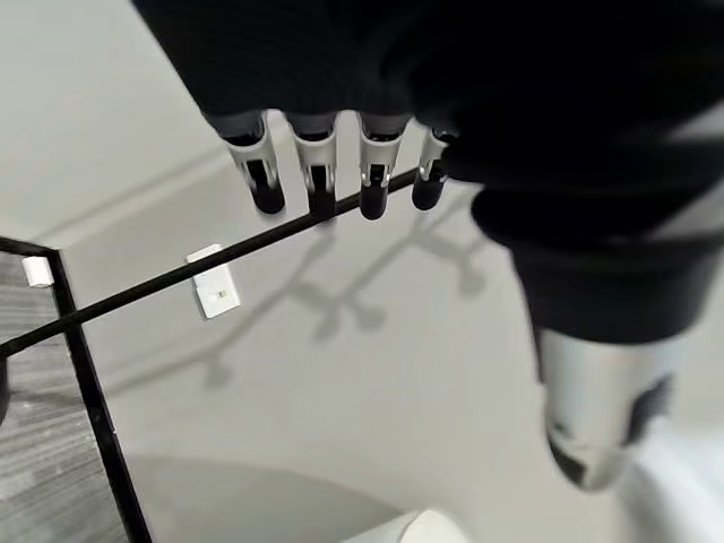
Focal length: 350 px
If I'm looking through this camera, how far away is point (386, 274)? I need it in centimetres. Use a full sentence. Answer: The camera's distance to point (386, 274) comes out to 73.4cm.
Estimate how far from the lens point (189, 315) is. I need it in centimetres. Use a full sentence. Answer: The image puts point (189, 315) at a depth of 79.0cm.
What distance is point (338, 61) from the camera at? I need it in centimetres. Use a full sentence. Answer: The z-distance from the camera to point (338, 61) is 5.6cm.
